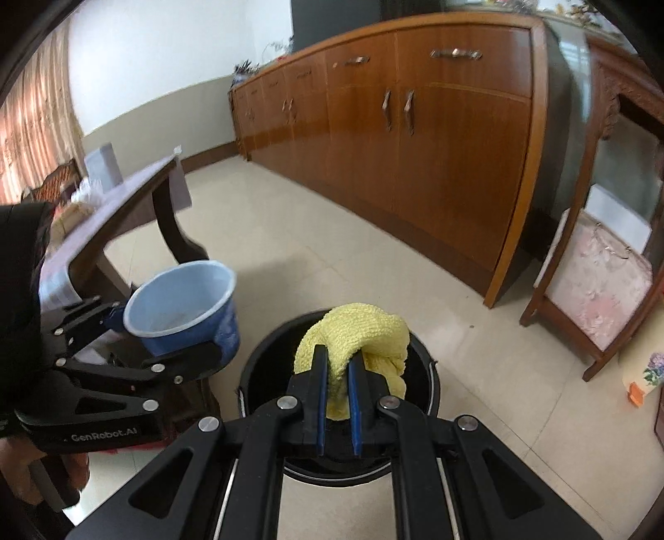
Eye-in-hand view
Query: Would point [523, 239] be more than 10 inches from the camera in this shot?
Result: Yes.
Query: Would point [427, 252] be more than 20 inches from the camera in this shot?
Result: Yes.
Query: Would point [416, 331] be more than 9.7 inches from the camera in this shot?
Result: Yes.
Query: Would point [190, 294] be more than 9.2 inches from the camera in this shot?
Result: No.
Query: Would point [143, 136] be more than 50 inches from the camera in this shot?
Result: Yes.
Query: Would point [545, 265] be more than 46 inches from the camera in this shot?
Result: No.
